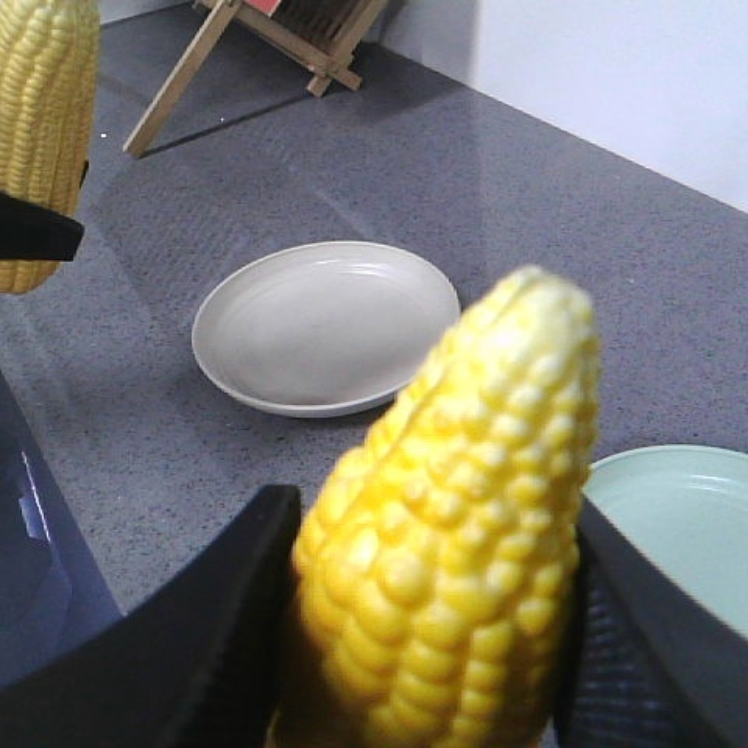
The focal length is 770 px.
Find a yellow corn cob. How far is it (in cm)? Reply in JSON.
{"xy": [435, 553], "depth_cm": 8.2}
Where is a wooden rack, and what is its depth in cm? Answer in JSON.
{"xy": [321, 53], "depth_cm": 94.0}
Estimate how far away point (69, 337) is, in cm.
64.4
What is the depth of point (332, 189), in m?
0.807
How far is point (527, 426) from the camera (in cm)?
8.3
